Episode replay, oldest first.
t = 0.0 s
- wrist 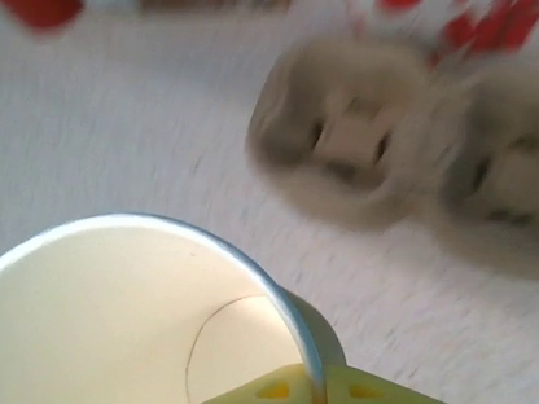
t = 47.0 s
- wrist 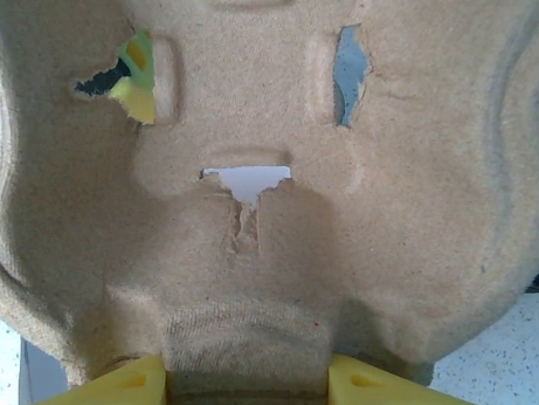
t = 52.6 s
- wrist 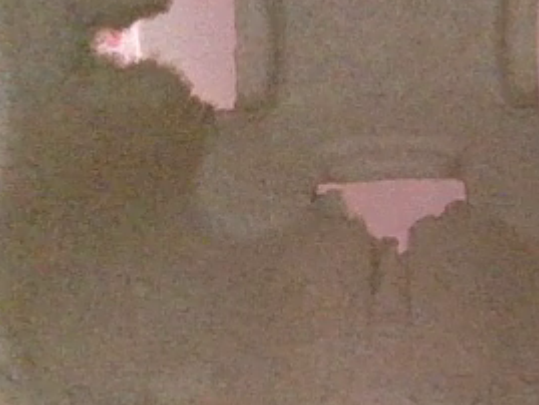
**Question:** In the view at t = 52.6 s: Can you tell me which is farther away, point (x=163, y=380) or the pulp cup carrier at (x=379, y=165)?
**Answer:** The pulp cup carrier at (x=379, y=165).

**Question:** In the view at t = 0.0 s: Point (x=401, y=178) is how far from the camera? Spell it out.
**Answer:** Eleven inches.

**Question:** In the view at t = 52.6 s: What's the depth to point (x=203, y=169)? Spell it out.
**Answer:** Four inches.

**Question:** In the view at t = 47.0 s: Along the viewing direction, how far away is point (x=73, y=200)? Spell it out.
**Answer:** Three inches.

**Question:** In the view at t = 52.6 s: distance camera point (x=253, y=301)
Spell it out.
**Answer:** Four inches.

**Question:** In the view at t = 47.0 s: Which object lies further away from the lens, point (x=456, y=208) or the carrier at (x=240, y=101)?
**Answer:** The carrier at (x=240, y=101).

